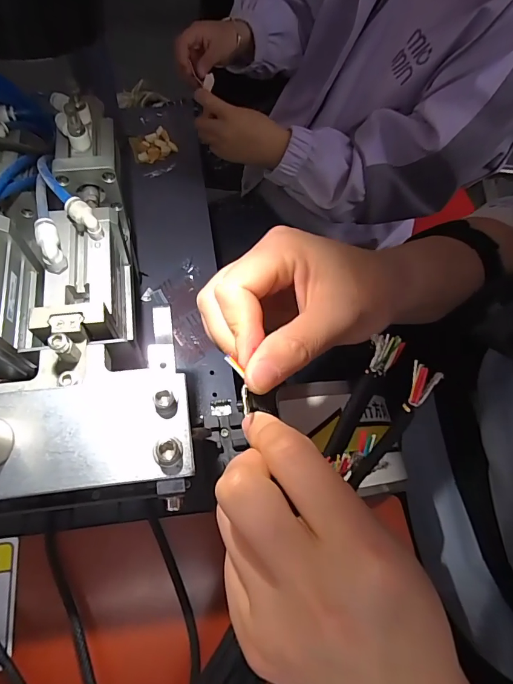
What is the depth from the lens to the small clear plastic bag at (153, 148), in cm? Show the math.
Opposite edges: (147, 133), (164, 174)
Actual size across the line of sight: about 5.5 cm
Apparent size = sqrt((164 - 147)^2 + (174 - 133)^2) = 44 px
Focal length: about 390 px
Distance from the camera = focal length * actual size / apparent size = 390 * 5.5 / 44 = 48.8 cm
